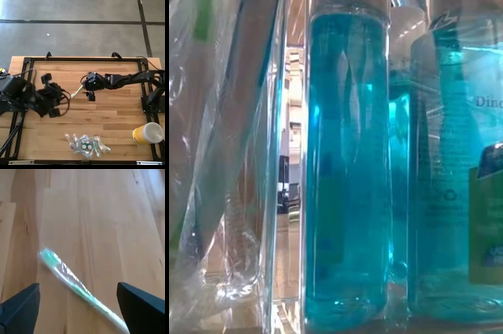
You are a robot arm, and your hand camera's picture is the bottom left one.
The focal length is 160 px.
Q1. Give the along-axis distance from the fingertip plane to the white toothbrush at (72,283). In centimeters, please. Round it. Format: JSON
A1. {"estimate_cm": 12}

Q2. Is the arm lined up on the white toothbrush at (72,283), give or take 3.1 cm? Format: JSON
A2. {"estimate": false}

